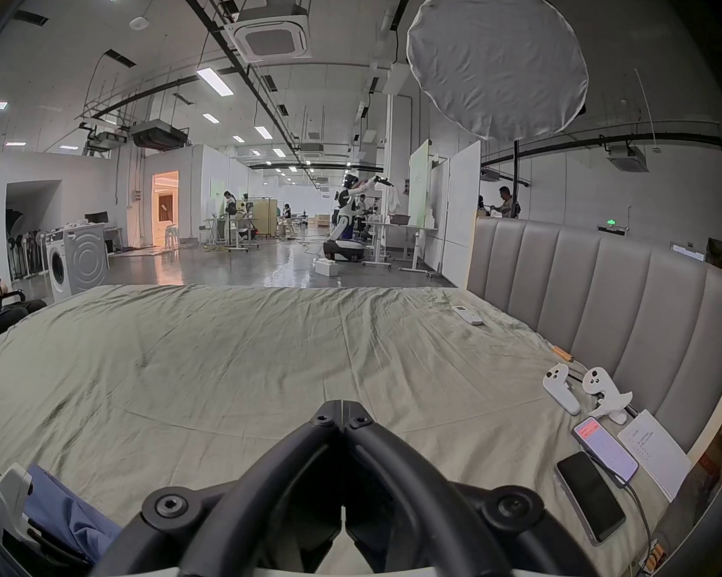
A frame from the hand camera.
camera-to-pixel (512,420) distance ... 0.34 metres
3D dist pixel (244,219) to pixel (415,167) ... 4.18 metres
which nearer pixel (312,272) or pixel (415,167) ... pixel (312,272)
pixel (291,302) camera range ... 0.83 metres
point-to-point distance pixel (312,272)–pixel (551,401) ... 3.35 metres
